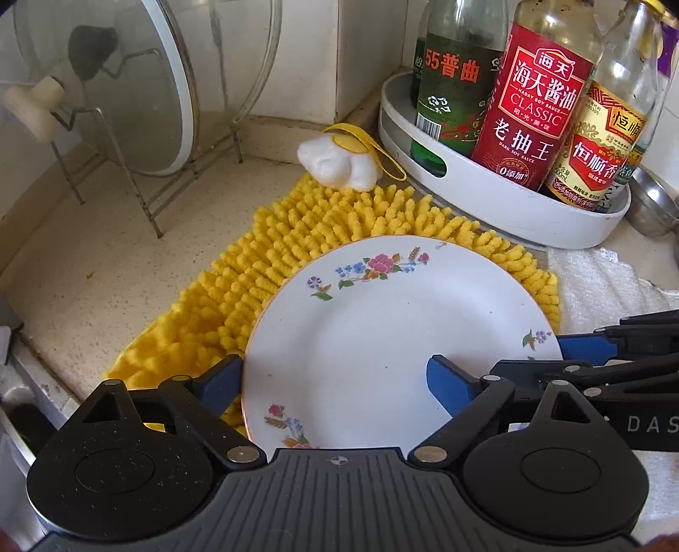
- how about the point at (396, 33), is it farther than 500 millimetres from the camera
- No
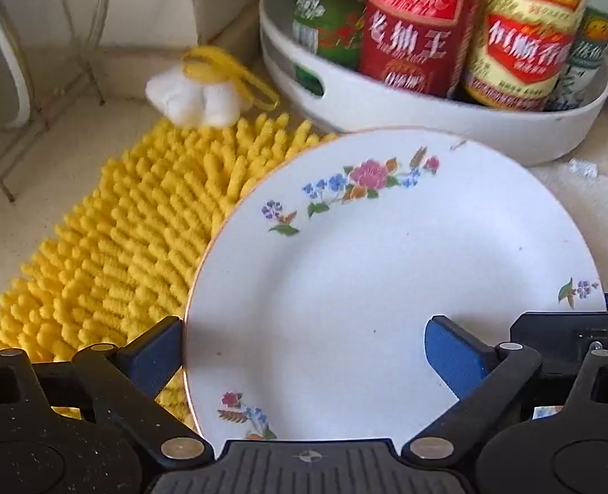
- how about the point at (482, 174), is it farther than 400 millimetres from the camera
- No
